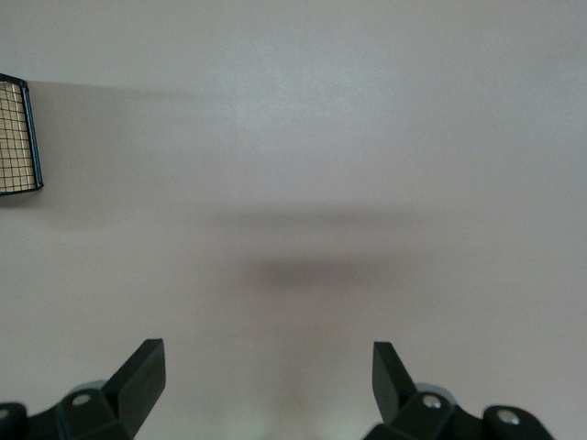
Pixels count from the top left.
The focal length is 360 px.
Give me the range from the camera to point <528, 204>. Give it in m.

around 0.526 m

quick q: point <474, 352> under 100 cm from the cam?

yes

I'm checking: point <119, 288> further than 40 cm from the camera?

yes

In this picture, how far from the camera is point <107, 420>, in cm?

around 10.5 cm

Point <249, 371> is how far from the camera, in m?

around 0.592 m

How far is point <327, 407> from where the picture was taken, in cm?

around 60.4 cm

